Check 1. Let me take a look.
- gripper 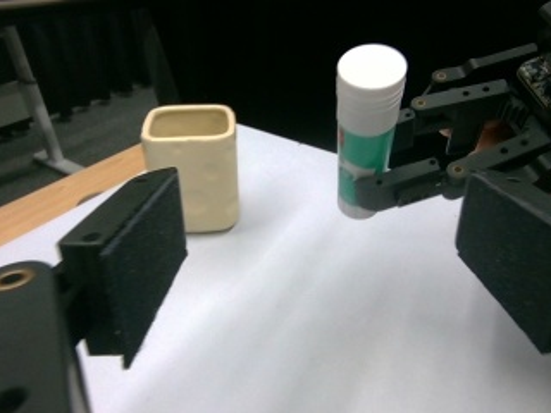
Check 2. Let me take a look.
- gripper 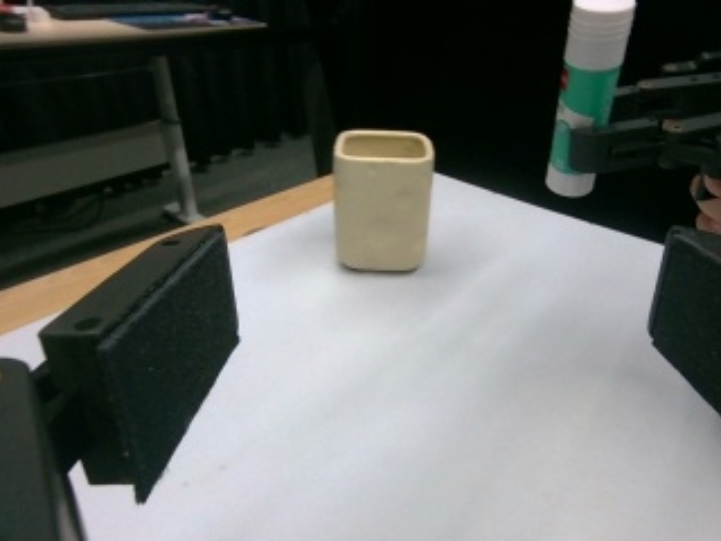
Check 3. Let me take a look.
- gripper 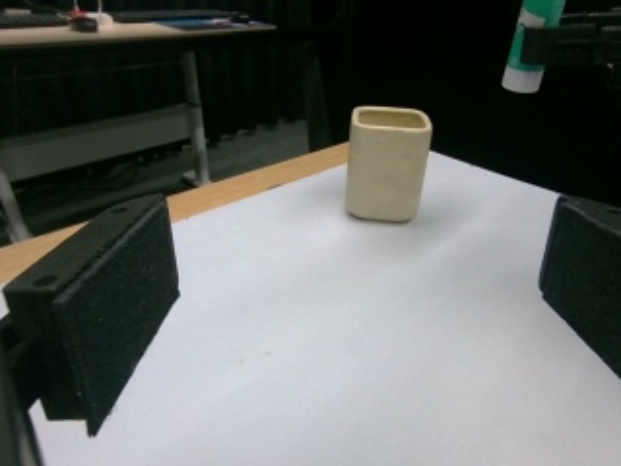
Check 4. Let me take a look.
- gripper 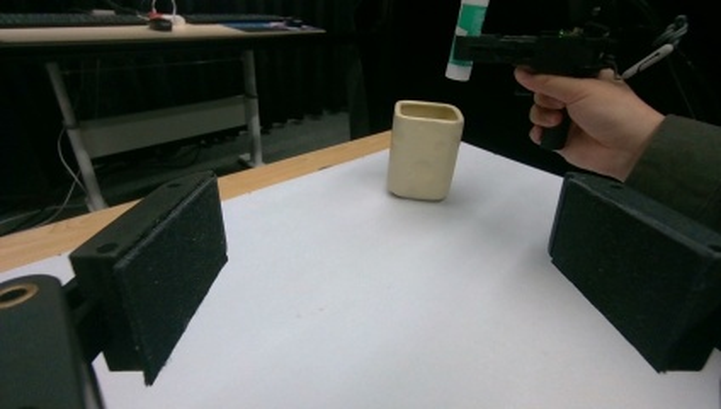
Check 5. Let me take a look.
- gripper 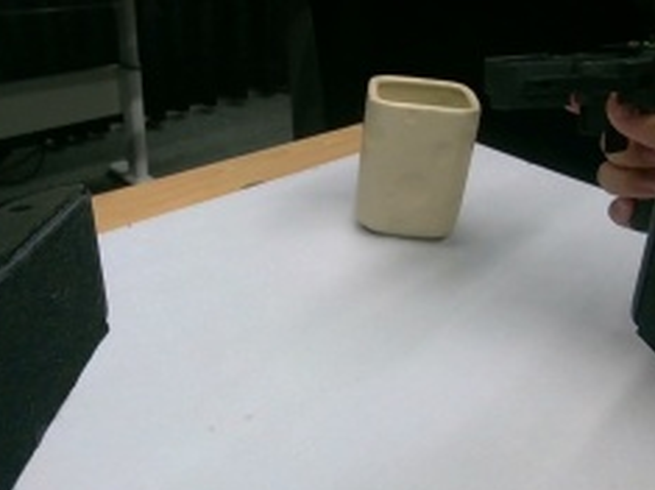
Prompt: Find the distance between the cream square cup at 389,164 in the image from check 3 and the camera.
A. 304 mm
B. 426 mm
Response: B

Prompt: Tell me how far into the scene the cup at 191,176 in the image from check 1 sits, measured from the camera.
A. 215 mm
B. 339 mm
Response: B

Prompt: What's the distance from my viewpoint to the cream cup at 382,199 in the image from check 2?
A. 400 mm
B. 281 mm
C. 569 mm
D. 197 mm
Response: A

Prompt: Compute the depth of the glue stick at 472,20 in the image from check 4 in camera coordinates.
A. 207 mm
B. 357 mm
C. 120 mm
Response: B

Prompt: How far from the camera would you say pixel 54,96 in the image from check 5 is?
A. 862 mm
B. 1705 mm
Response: B

